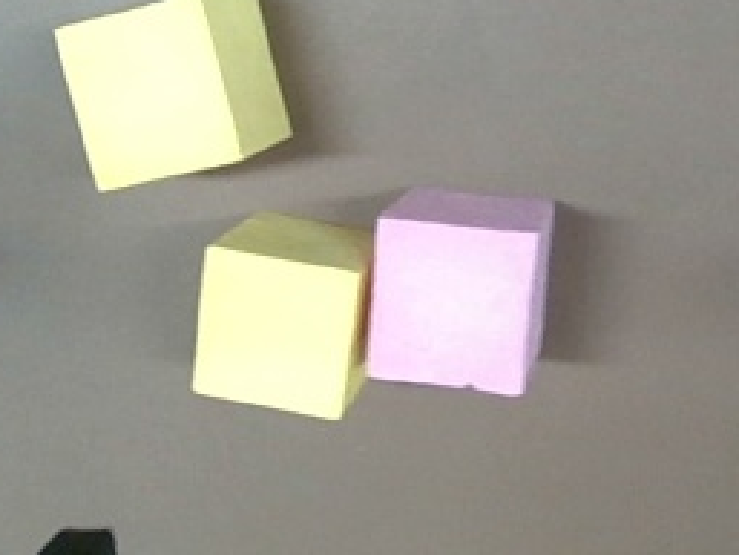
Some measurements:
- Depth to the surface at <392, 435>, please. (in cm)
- 50.4 cm
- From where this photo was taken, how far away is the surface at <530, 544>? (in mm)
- 502 mm
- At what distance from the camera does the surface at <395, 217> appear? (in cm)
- 41.5 cm
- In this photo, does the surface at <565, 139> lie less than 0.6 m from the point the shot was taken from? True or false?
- true
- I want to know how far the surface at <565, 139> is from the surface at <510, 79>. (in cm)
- 3.3 cm
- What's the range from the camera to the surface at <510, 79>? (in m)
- 0.448 m
